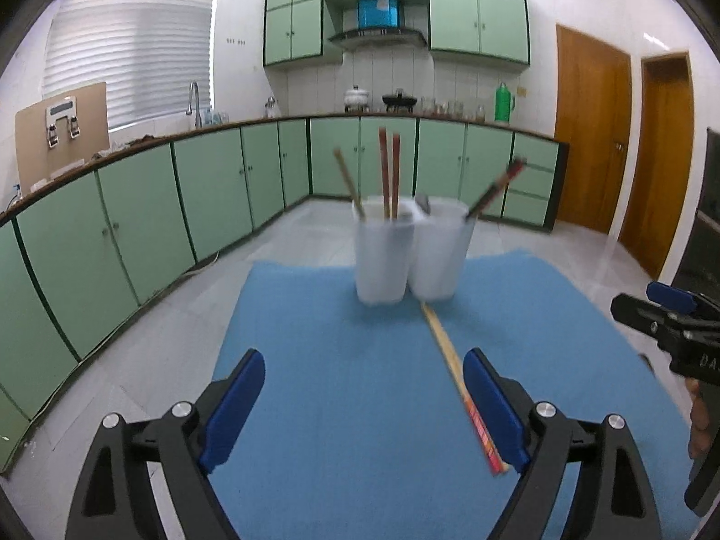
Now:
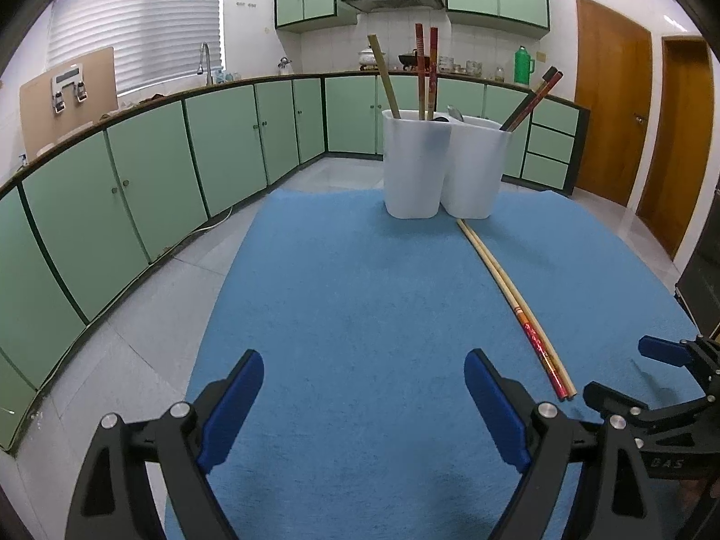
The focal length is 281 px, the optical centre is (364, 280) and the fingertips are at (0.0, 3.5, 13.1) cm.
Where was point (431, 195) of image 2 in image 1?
[396, 283]
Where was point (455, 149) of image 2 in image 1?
[418, 242]
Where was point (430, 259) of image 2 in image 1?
[391, 349]
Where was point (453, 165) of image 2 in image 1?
[416, 256]
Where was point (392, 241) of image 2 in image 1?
[360, 329]
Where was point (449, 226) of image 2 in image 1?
[413, 310]
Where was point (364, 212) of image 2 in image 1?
[337, 295]
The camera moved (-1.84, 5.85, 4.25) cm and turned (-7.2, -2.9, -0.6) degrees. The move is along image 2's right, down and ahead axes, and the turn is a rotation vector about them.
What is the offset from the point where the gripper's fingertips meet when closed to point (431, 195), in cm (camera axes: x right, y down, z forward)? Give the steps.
Match in image 1: (396, 283)
Lens distortion: too large to triangulate
Depth by eye ≈ 31.4 cm
Right of the camera ≈ 7.9 cm
Down from the camera ≈ -9.9 cm
From the fingertips = (right, down, depth) − fingertips = (7.9, -9.9, 31.4) − (0.0, 3.5, 13.1) = (7.9, -13.4, 18.3) cm
Between the fingers? no
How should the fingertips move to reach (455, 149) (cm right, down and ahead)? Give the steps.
Match in image 1: (418, 242)
Lens distortion: too large to triangulate
Depth by eye ≈ 27.8 cm
Right of the camera ≈ 10.1 cm
Down from the camera ≈ -14.5 cm
From the fingertips = (right, down, depth) − fingertips = (10.1, -14.5, 27.8) − (0.0, 3.5, 13.1) = (10.1, -18.0, 14.7) cm
Between the fingers? no
